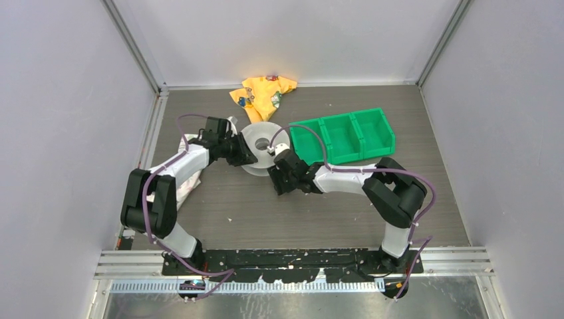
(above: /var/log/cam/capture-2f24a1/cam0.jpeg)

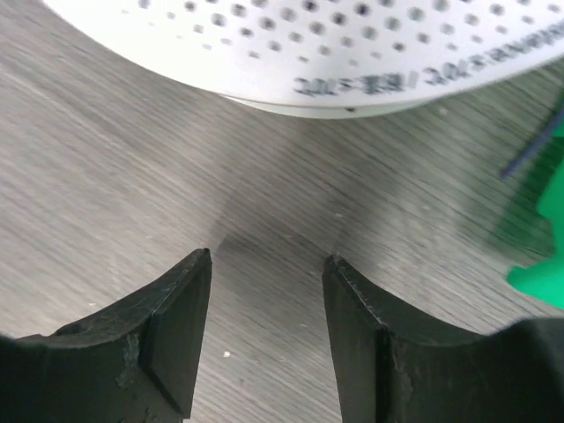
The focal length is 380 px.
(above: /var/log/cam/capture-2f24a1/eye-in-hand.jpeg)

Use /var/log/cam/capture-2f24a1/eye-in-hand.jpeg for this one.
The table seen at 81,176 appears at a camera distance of 157 mm.
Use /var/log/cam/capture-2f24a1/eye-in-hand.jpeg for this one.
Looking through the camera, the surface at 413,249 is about 149 mm away.
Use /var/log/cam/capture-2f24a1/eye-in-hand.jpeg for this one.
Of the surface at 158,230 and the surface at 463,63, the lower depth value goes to the surface at 463,63.
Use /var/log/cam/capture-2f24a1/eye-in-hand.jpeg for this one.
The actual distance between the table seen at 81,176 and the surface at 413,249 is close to 139 mm.
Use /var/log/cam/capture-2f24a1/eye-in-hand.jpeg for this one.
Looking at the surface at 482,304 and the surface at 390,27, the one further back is the surface at 482,304.
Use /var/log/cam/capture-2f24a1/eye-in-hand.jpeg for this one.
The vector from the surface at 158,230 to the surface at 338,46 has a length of 111 mm.
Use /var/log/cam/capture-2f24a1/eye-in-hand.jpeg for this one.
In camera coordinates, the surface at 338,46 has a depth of 76 mm.
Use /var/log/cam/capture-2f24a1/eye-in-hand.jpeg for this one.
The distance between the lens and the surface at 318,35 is 76 mm.
